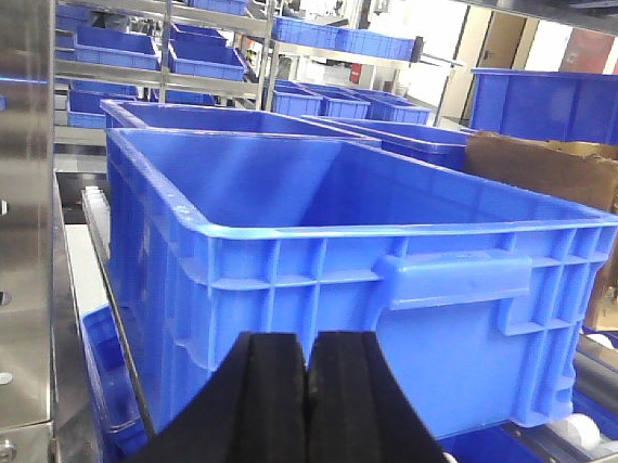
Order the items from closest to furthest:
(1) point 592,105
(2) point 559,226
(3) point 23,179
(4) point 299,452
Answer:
(4) point 299,452 → (3) point 23,179 → (2) point 559,226 → (1) point 592,105

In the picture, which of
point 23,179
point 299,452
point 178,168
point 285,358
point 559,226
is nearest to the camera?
point 299,452

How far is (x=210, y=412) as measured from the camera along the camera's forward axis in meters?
0.083

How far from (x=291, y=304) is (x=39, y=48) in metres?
0.170

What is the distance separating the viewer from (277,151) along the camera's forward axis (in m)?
0.704

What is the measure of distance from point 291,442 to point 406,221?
52.7 cm

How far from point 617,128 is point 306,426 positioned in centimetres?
109.3

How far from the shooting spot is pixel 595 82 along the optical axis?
1.032 m

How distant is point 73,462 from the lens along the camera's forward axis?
0.291 metres

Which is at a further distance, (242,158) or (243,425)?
(242,158)

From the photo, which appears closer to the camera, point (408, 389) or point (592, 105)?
point (408, 389)

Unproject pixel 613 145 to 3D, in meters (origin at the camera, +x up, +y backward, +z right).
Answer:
(0.151, -0.952, 0.532)

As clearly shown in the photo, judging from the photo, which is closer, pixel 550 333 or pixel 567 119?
pixel 550 333

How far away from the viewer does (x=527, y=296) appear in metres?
0.390

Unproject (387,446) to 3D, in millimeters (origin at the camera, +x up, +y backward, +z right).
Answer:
(-31, -80, 11)

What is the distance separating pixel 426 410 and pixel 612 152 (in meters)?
0.751

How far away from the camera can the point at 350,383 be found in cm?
9.6

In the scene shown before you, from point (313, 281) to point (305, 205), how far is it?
1.535 ft

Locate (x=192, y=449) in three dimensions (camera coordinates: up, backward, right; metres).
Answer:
(-0.030, -0.074, -0.016)

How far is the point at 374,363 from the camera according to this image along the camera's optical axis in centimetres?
10.2

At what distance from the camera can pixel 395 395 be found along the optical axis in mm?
93

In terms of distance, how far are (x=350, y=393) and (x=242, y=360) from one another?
21mm

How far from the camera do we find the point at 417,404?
377 mm
